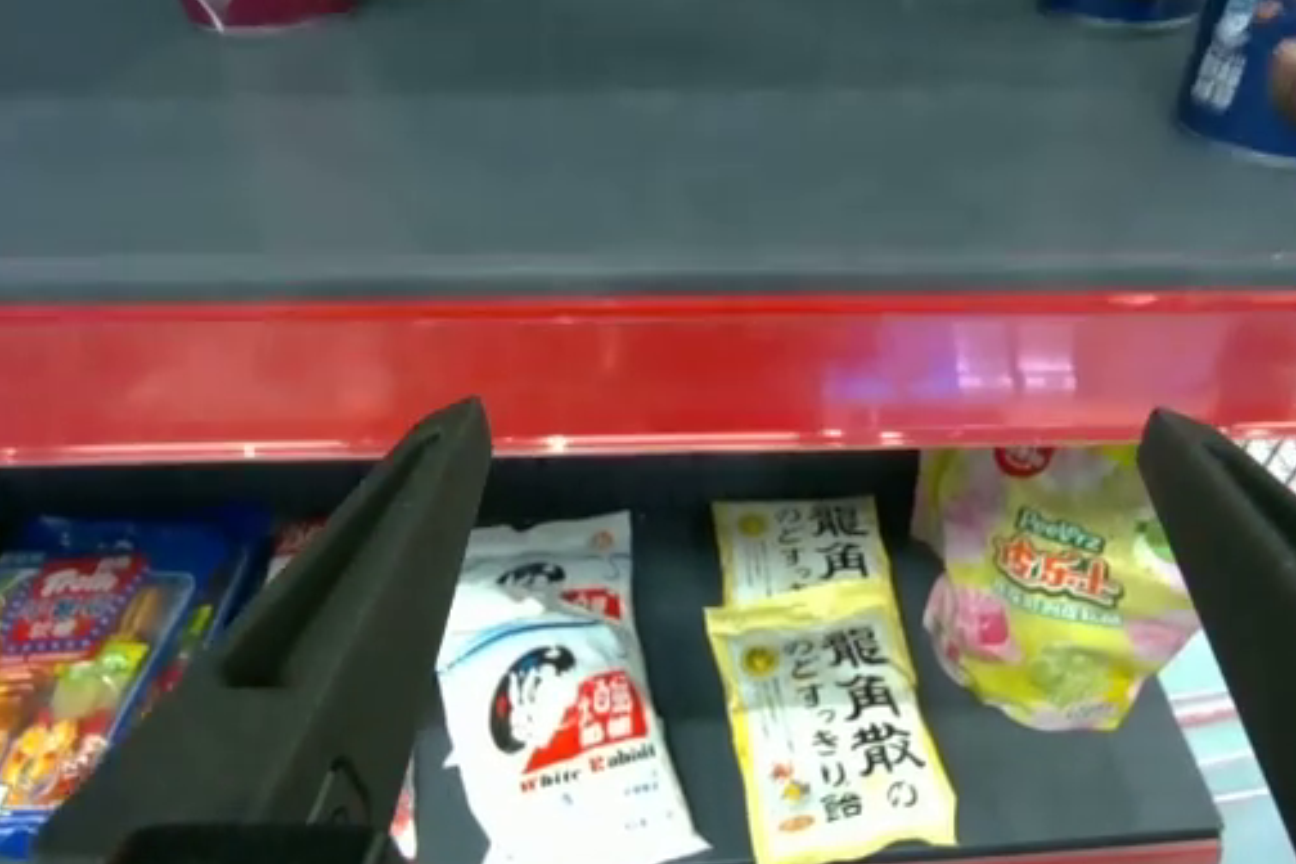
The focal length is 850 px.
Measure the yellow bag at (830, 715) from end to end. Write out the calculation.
Physical span: about 15.8 cm
Opposite edges: (805, 589), (859, 856)
Apparent span = sqrt((859 - 805)^2 + (856 - 589)^2) = 272 px
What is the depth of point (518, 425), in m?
0.19
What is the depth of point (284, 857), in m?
0.06
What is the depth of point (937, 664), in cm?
51.9
